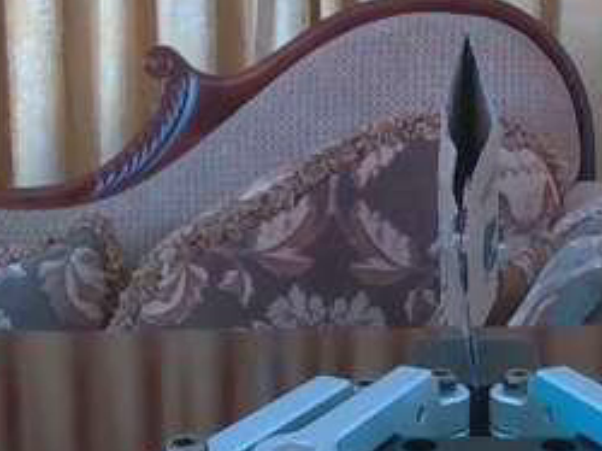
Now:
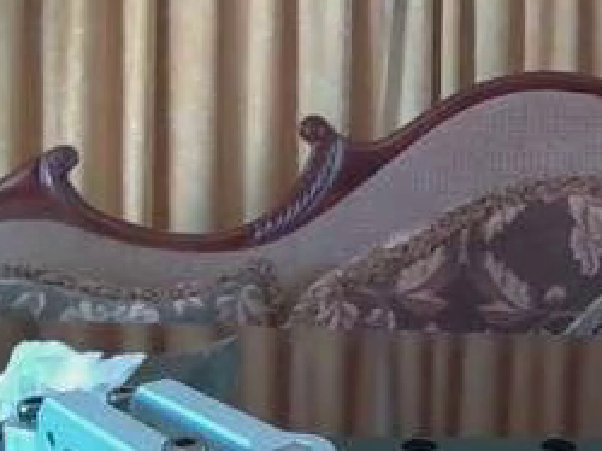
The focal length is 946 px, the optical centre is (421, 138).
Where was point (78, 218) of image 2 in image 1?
out of view
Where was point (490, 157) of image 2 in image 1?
[367, 91]
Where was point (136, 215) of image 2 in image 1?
out of view
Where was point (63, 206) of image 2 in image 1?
out of view
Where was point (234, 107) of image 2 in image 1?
[83, 40]
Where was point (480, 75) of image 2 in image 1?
out of view
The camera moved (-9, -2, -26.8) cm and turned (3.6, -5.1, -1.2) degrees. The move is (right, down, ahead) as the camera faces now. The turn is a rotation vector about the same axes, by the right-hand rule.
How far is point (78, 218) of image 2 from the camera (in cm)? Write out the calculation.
Match in image 1: out of view, so can't triangulate
Depth by eye: about 204.2 cm
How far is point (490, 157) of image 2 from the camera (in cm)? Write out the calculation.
Match in image 1: (367, 91)
Lens distortion: small
Without the rotation = (367, 91) rotated by (-3.6, 5.1, 1.2) degrees = (452, 150)
Disparity in x = 452 - 490 = -38 px
Pixels from centre = 452 - 421 = 31 px
Depth = (focal length * move right - pixels from centre * move ahead) / disparity = (946 * (-9) - 31 * (-26.8)) / (-38) = (-8514 - (-830.8)) / (-38) = -7683.2 / (-38) = 202.2 cm
